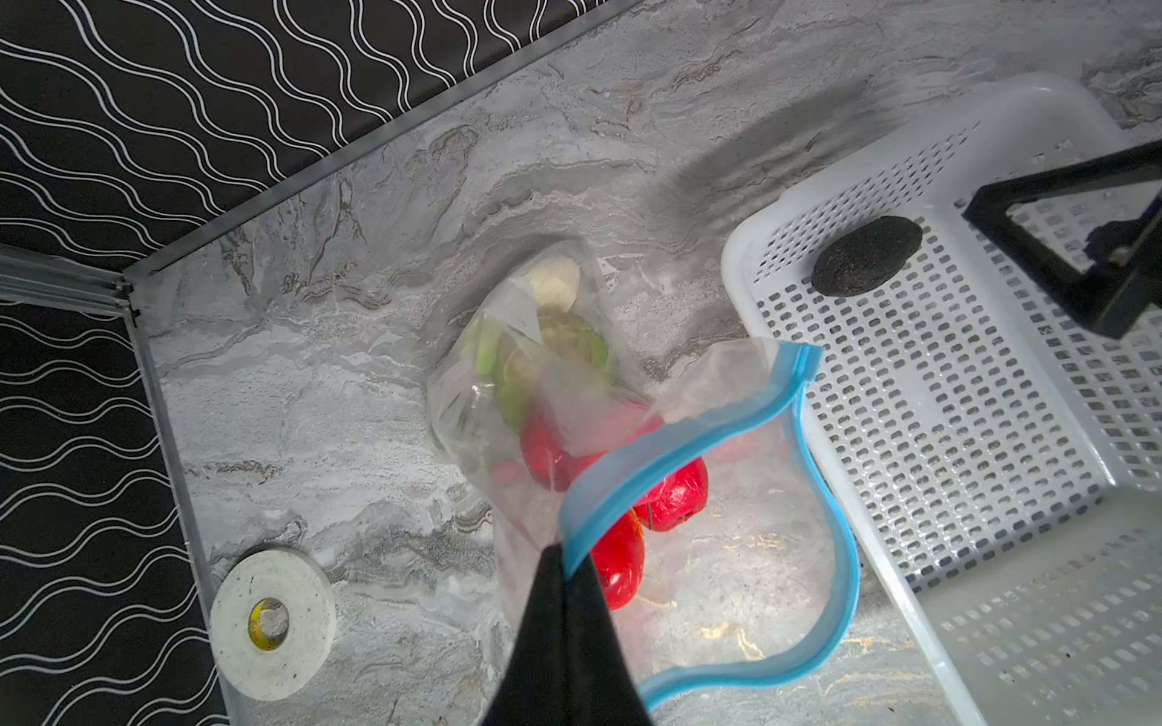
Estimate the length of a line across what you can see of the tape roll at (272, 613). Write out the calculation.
Physical size ~ 12.0 cm
Edge pixels: (210, 624), (335, 624)
Size in pixels = 335 - 210 = 125 px
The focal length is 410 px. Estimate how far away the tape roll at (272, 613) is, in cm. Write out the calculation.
Depth = focal length * physical size / size in pixels = 410 * 12.0 / 125 = 39.4 cm
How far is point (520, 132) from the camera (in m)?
0.424
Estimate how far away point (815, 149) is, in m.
0.389
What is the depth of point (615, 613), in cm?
35.4
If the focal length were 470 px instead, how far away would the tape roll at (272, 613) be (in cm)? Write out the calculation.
Depth = focal length * physical size / size in pixels = 470 * 12.0 / 125 = 45.1 cm
